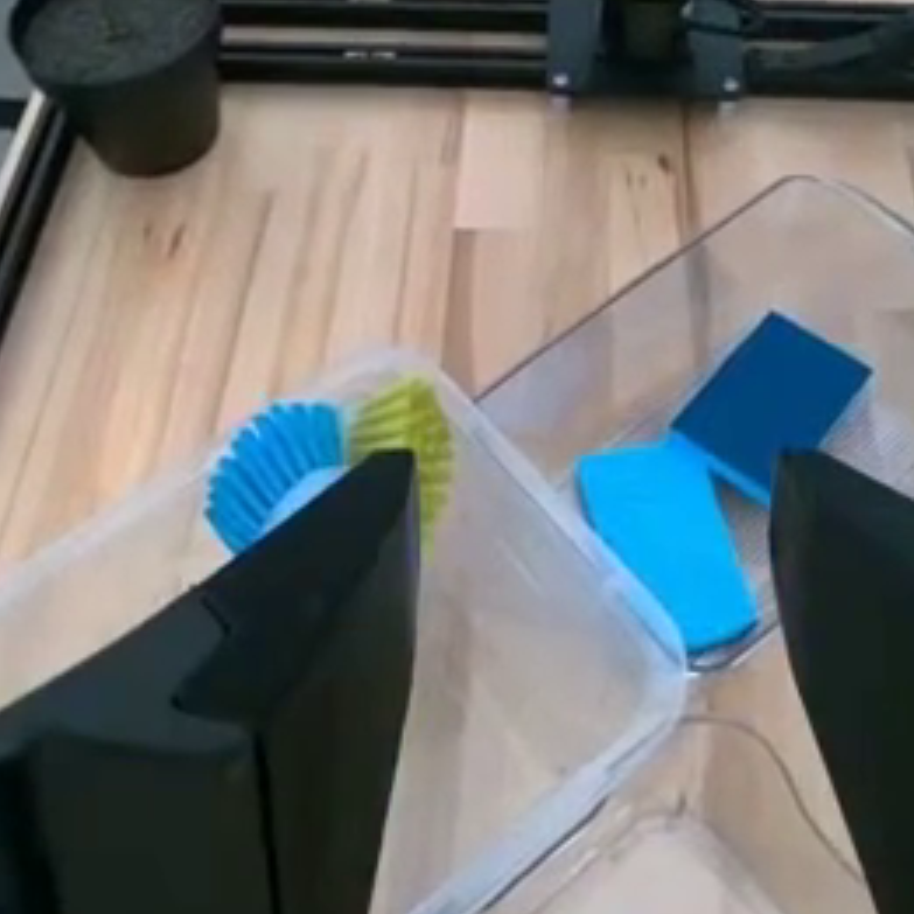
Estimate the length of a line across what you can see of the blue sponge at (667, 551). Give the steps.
True size ≈ 10.2 cm
Opposite edges: (630, 448), (703, 649)
Size in the image = √((703 - 630)² + (649 - 448)²) = 214 px
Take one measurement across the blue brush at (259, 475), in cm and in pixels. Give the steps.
True size ≈ 6.2 cm
Opposite edges: (208, 517), (337, 414)
Size in the image = √((337 - 208)² + (517 - 414)²) = 165 px
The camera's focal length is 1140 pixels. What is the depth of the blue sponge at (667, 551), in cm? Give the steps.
Distance from the camera = focal length · true size / size in the image = 1140 · 10.2 / 214 = 54.3 cm
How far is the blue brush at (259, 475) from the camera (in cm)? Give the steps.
Distance from the camera = focal length · true size / size in the image = 1140 · 6.2 / 165 = 42.8 cm
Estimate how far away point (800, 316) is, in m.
0.640
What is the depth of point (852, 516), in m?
0.087
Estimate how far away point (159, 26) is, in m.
0.654
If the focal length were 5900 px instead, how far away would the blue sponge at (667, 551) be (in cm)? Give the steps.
Distance from the camera = focal length · true size / size in the image = 5900 · 10.2 / 214 = 281.2 cm
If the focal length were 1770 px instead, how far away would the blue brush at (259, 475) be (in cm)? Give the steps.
Distance from the camera = focal length · true size / size in the image = 1770 · 6.2 / 165 = 66.5 cm
